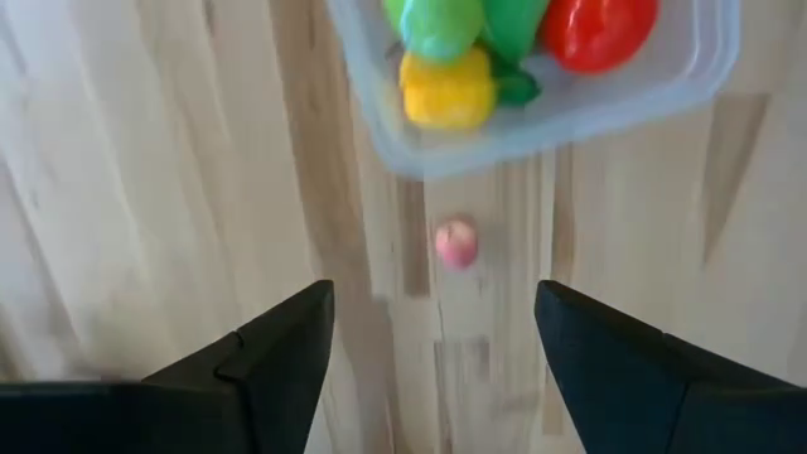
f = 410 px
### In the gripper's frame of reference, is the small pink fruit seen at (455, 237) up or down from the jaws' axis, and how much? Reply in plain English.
The up/down move of the end effector in its own frame that lines it up with the small pink fruit seen at (455, 237) is 41 mm down.

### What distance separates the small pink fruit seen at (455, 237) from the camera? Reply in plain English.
The scene depth at the small pink fruit seen at (455, 237) is 271 mm.

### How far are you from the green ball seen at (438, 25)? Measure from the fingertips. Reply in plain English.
The distance from the fingertips to the green ball seen at (438, 25) is 143 mm.

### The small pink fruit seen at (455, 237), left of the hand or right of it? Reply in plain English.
Measured against the claw, the small pink fruit seen at (455, 237) lies right.

